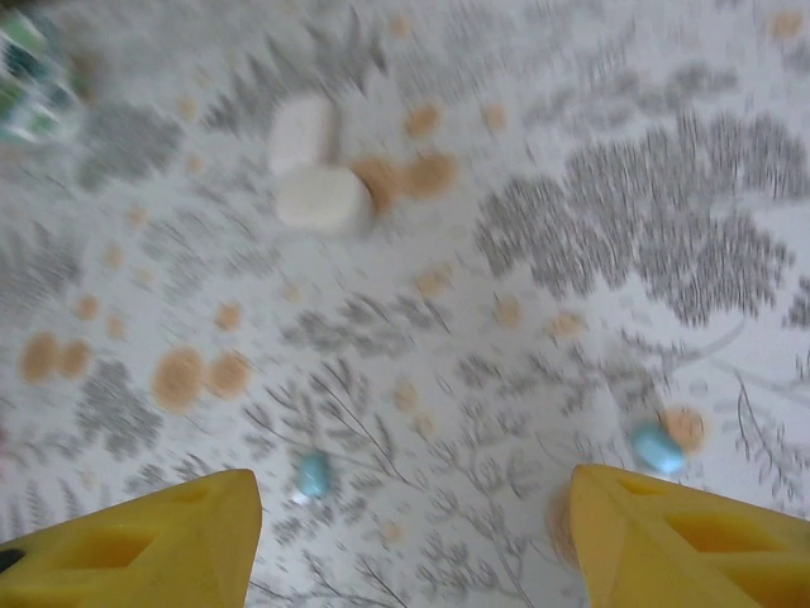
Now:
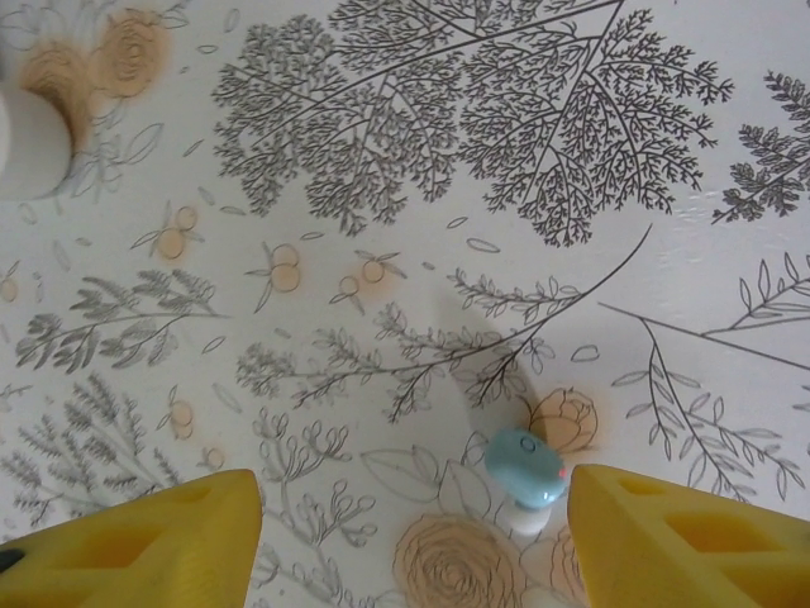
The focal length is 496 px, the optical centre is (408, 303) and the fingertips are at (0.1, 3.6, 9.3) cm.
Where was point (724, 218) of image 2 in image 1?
[788, 326]
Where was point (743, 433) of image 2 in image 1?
[796, 449]
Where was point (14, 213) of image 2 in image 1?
[314, 246]
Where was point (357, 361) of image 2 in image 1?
[546, 374]
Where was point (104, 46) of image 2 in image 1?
[411, 168]
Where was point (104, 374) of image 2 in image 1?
[350, 359]
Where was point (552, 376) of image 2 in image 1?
[676, 399]
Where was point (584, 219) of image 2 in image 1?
[705, 313]
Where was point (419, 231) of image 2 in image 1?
[601, 303]
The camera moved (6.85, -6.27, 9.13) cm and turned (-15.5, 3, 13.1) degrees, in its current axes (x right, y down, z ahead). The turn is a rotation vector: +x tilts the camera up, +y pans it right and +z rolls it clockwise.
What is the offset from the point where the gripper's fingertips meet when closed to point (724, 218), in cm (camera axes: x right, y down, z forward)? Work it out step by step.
Match in image 1: (788, 326)
Lens distortion: small
With the camera's turn undone = (788, 326) rotated by (15.5, -3, -13.1) degrees = (745, 107)
Shift in y = 107 - 218 = -111 px
Pixels from centre = 107 - 303 = -196 px
Depth = (focal length * move down - pixels from centre * move ahead) / shift = (496 * (-6.27) - (-196) * 9.13) / (-111) = (-3109.92 - (-1789.48)) / (-111) = -1320.44 / (-111) = 11.9 cm
Right of the camera = (x - centre x) * depth / focal length = (724 - 408) * 11.9 / 496 = 7.6 cm
Down from the camera = (y - centre y) * depth / focal length = (218 - 303) * 11.9 / 496 = -2.0 cm
From the fingertips = (right, down, depth) - fingertips = (7.6, -2.0, 11.9) - (0.1, 3.6, 9.3) = (7.5, -5.6, 2.6) cm
Is that point where the fingertips would close? no
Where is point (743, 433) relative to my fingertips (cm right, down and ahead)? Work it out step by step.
Match in image 1: (796, 449)
Lens distortion: small
With the camera's turn undone = (796, 449) rotated by (15.5, -3, -13.1) degrees = (756, 226)
Shift in y = 226 - 433 = -207 px
Pixels from centre = 226 - 303 = -77 px
Depth = (focal length * move down - pixels from centre * move ahead) / shift = (496 * (-6.27) - (-77) * 9.13) / (-207) = (-3109.92 - (-703.01)) / (-207) = -2406.91 / (-207) = 11.6 cm
Right of the camera ≈ 8.0 cm
Down from the camera ≈ 3.1 cm
From the fingertips = (right, down, depth) - fingertips = (8.0, 3.1, 11.6) - (0.1, 3.6, 9.3) = (7.9, -0.5, 2.3) cm
Is that point where the fingertips would close? no
